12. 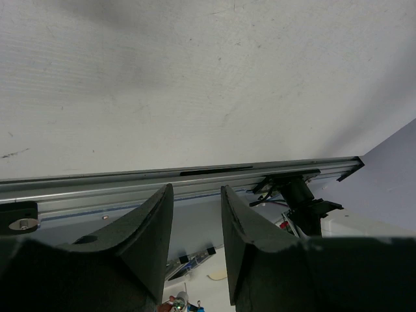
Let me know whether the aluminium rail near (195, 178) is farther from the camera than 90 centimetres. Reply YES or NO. NO
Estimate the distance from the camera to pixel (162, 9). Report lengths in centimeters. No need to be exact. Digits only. 17
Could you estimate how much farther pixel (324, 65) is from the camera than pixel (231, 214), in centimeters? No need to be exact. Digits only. 20
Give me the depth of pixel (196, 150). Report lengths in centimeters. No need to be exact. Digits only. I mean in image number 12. 34
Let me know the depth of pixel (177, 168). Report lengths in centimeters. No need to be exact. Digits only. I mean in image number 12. 36
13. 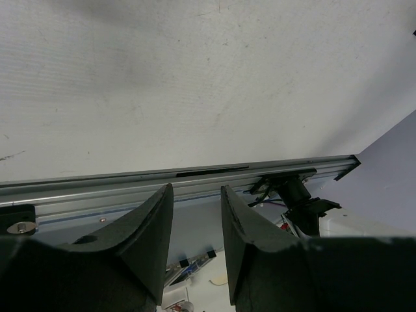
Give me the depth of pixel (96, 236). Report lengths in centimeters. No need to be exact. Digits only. 8
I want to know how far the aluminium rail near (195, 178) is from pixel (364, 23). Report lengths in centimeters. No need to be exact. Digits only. 31
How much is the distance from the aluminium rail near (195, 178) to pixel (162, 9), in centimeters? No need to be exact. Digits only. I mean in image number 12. 28
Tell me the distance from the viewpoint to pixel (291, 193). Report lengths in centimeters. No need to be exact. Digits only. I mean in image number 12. 59
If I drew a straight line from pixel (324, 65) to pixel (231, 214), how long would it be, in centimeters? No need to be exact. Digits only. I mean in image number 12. 27
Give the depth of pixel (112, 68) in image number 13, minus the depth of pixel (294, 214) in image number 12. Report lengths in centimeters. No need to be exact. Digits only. -38
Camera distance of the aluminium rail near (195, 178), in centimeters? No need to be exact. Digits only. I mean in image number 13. 43
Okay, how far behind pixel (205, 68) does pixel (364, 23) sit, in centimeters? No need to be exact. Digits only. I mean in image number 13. 4
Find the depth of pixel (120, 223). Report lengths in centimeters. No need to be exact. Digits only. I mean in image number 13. 9
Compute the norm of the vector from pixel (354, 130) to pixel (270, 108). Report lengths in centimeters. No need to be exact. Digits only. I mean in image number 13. 31
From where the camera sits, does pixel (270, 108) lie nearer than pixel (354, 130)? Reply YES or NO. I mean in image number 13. YES
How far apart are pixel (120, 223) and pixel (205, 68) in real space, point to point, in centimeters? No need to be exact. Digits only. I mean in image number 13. 19
